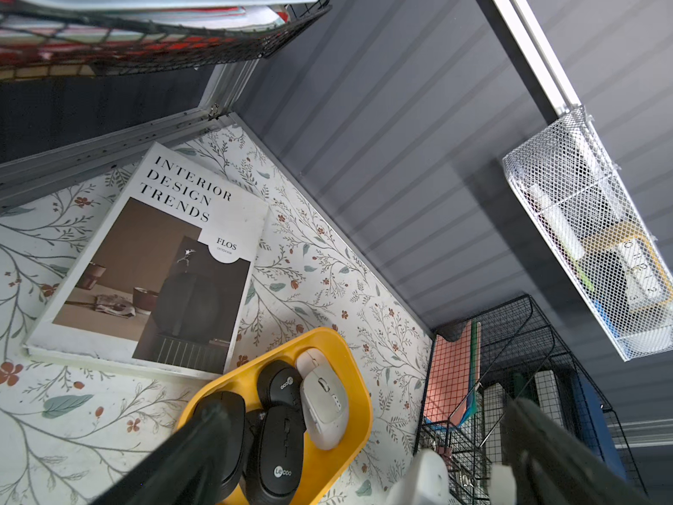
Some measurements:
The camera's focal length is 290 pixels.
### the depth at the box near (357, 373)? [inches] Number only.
17.5

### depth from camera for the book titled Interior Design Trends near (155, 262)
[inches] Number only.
14.3

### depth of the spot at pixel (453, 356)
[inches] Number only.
24.7

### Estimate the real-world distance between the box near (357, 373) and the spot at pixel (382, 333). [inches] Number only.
7.2

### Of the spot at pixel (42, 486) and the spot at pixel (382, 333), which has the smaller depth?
spot at pixel (42, 486)

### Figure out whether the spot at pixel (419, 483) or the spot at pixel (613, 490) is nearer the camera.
spot at pixel (613, 490)

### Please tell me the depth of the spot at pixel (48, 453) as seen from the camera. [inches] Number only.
11.1

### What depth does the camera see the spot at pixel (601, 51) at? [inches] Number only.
14.4

